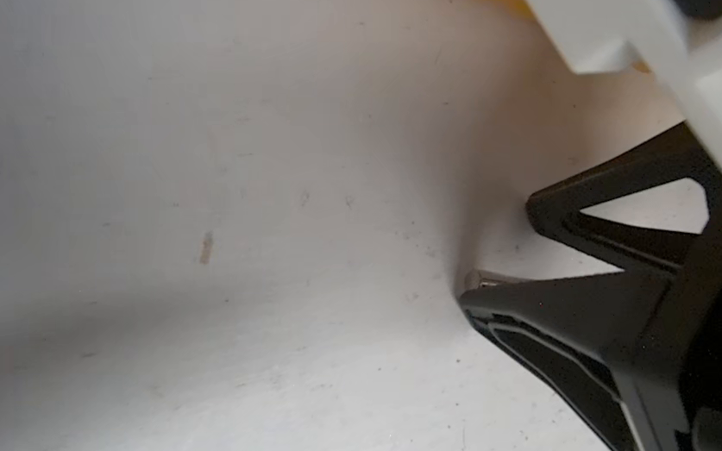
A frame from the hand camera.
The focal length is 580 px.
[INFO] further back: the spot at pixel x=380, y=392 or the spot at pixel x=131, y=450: the spot at pixel x=380, y=392
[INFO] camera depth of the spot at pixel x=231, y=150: 6 in
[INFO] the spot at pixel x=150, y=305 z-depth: 6 in
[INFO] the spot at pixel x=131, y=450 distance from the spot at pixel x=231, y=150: 3 in
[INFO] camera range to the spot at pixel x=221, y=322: 6 in
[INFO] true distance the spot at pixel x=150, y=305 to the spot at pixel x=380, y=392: 3 in
